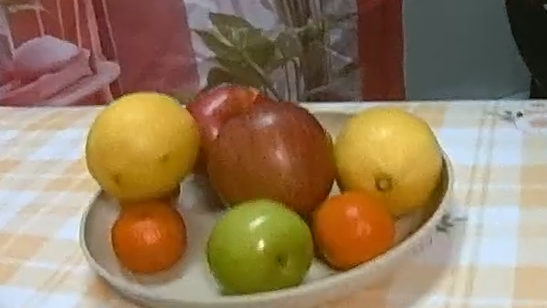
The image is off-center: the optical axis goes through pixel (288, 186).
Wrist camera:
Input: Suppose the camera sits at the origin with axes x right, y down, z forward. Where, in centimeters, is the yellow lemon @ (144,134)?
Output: (-6.0, -3.1, 33.3)
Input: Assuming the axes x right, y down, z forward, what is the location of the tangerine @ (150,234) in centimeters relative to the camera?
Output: (-5.8, 1.8, 33.5)
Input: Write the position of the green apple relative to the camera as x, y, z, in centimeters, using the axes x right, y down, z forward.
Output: (-0.2, 2.0, 28.8)
